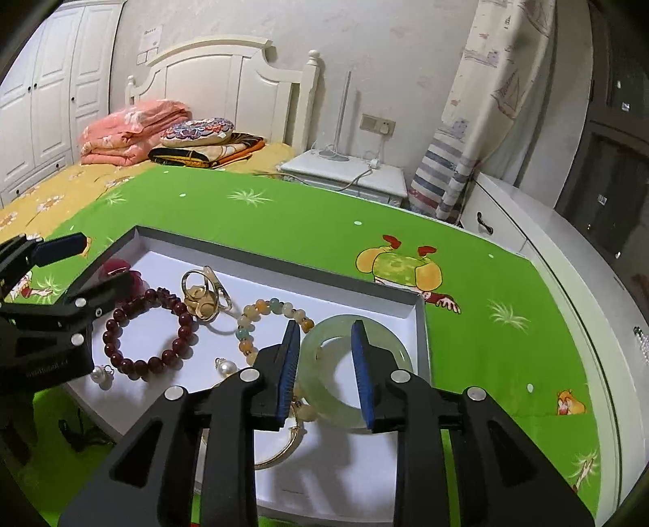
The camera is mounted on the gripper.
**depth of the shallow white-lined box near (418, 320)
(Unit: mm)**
Approx. 184 mm.

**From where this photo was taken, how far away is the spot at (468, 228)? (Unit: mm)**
Approx. 714 mm.

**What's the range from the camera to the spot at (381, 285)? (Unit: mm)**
Approx. 196 mm.

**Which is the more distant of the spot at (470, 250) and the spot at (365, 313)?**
The spot at (470, 250).

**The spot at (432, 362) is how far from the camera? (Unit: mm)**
Approx. 180 mm.

